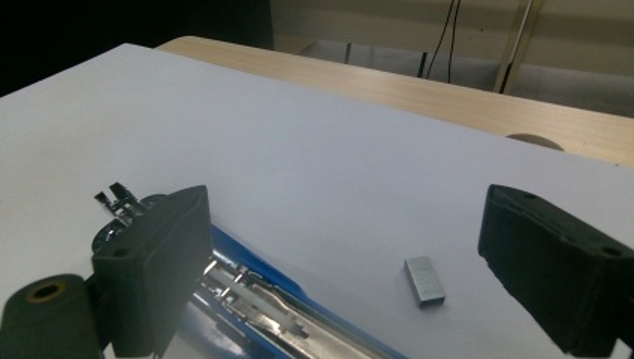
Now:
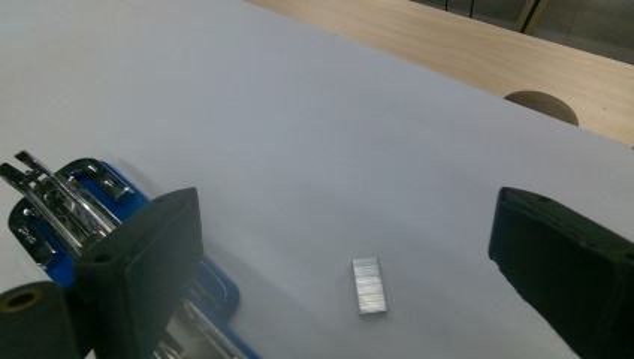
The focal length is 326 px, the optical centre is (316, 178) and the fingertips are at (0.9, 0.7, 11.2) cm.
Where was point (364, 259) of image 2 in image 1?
[415, 258]
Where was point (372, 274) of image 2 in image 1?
[425, 269]
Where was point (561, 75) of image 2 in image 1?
[543, 121]
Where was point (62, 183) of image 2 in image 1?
[145, 209]
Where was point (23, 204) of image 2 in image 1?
[110, 226]
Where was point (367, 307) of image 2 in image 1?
[426, 295]
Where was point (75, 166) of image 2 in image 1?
[149, 200]
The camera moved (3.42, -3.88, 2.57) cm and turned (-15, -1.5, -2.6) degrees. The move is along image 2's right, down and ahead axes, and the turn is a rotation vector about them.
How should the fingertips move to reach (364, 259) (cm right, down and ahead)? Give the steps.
In image 1: (415, 258)
Lens distortion: small
With the camera's turn undone = (415, 258) rotated by (15, 1.5, 2.6) degrees = (420, 176)
Parallax in y = 176 − 259 = -83 px
Pixels from centre = 176 − 178 = -2 px
Depth = (focal length × move down − pixels from centre × move ahead) / parallax = (326 × (-3.88) − (-2) × 2.57) / (-83) = (-1264.88 − (-5.14)) / (-83) = -1259.74 / (-83) = 15.2 cm
Right of the camera = (x − centre x) × depth / focal length = (364 − 316) × 15.2 / 326 = 2.2 cm
Down from the camera = (y − centre y) × depth / focal length = (259 − 178) × 15.2 / 326 = 3.8 cm
Offset = (right, down, depth) − fingertips = (2.2, 3.8, 15.2) − (0.9, 0.7, 11.2) = (1.3, 3.1, 4.0) cm
Would closing now pinch that exact spot? no
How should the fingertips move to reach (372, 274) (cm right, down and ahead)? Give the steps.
In image 1: (425, 269)
Lens distortion: small
With the camera's turn undone = (425, 269) rotated by (15, 1.5, 2.6) degrees = (428, 187)
Parallax in y = 187 − 274 = -87 px
Pixels from centre = 187 − 178 = 9 px
Depth = (focal length × move down − pixels from centre × move ahead) / parallax = (326 × (-3.88) − 9 × 2.57) / (-87) = (-1264.88 − 23.13) / (-87) = -1288.01 / (-87) = 14.8 cm
Right of the camera = (x − centre x) × depth / focal length = (372 − 316) × 14.8 / 326 = 2.5 cm
Down from the camera = (y − centre y) × depth / focal length = (274 − 178) × 14.8 / 326 = 4.4 cm
Offset = (right, down, depth) − fingertips = (2.5, 4.4, 14.8) − (0.9, 0.7, 11.2) = (1.6, 3.7, 3.6) cm
Would closing now pinch that exact spot? no
